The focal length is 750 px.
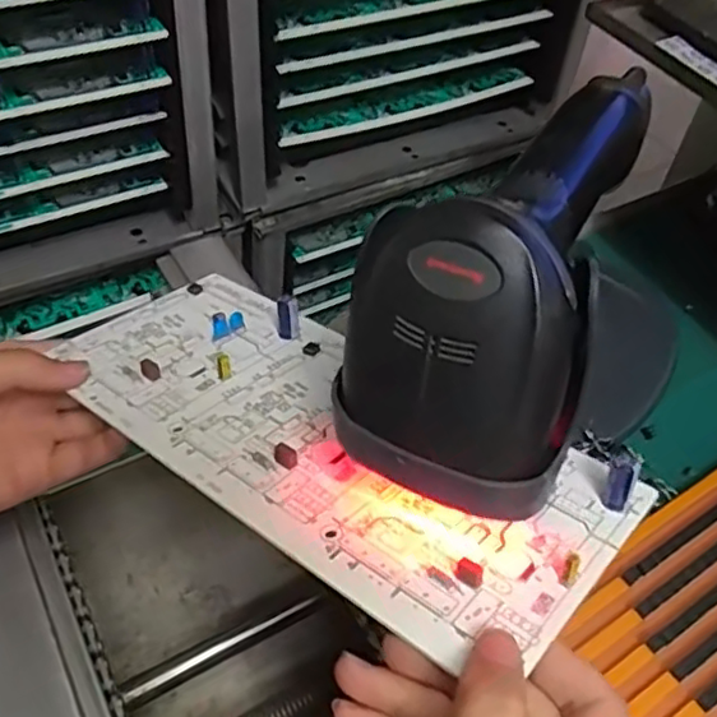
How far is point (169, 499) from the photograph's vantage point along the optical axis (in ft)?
1.656

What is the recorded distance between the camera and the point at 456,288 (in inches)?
7.97

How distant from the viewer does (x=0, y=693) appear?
0.310 meters

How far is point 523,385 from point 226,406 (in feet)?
0.504

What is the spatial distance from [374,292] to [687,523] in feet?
0.759

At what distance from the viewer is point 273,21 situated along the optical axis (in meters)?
0.490

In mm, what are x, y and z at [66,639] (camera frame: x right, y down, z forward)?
(-128, 123, 329)

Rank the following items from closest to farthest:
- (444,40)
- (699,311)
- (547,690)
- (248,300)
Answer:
(547,690), (248,300), (699,311), (444,40)

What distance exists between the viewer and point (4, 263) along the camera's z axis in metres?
0.521

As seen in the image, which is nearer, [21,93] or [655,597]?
[655,597]

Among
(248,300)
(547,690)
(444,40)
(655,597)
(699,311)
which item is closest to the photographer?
(547,690)

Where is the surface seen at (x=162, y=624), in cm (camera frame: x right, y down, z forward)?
(-11.8, 16.0, 45.2)

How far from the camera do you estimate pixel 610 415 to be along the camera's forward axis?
1.355ft

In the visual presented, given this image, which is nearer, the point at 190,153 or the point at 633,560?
the point at 633,560

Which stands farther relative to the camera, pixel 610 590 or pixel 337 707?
pixel 610 590

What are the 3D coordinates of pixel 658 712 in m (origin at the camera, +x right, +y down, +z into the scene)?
(0.123, 0.145, 0.308)

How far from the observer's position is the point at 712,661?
1.055ft

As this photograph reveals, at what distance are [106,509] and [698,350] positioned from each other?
39.0 centimetres

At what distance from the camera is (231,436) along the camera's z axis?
30.6 cm

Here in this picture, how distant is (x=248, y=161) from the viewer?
0.550 meters

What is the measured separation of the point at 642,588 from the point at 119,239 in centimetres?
40.9

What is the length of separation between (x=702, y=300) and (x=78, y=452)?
0.387 m

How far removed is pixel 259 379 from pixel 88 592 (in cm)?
21.4
